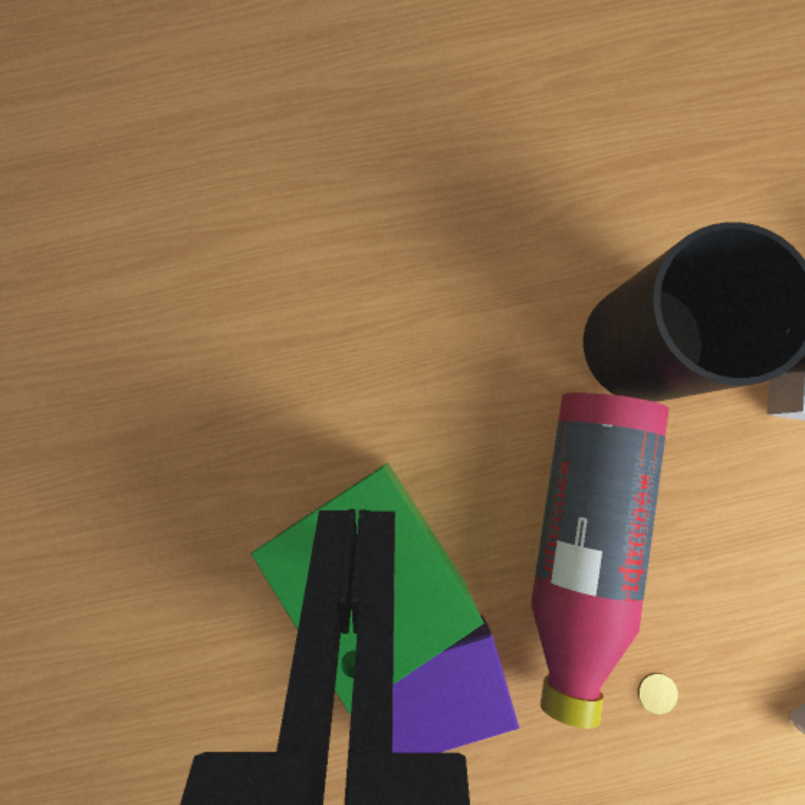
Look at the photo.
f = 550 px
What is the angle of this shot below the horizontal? 85 degrees.
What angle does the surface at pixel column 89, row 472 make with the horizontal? 0 degrees.
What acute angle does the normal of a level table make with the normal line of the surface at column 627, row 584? 21 degrees.
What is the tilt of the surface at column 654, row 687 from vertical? 90 degrees.
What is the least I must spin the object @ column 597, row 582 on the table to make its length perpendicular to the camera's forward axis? 80 degrees.
